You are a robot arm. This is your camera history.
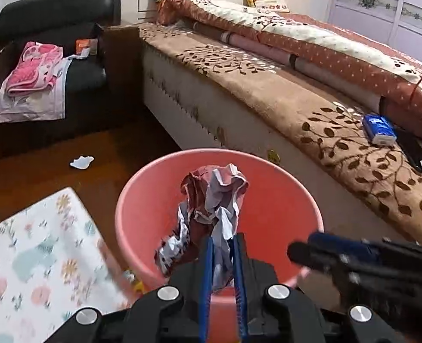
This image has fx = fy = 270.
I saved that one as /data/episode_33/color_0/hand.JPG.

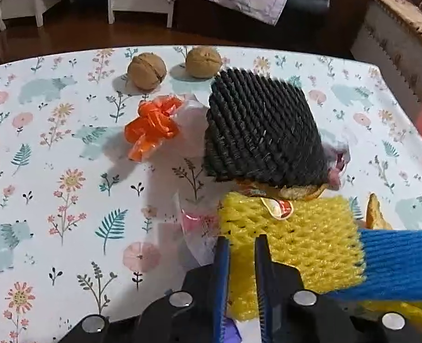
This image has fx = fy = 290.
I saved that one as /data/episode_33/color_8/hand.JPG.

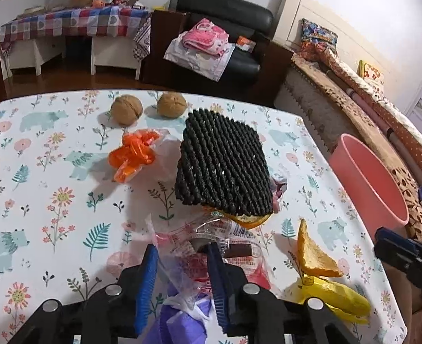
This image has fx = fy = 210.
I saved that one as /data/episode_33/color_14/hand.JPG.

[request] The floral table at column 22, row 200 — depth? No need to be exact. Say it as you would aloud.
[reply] One hundred thirty-two millimetres.
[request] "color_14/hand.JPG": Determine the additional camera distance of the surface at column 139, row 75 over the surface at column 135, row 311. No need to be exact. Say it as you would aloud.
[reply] One thousand three hundred millimetres.
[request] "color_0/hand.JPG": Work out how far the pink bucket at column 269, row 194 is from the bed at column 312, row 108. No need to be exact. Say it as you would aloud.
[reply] Three hundred five millimetres.
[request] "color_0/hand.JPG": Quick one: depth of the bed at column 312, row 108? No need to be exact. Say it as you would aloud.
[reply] Five hundred sixty-one millimetres.
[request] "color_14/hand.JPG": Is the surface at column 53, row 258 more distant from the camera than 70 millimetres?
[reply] Yes.
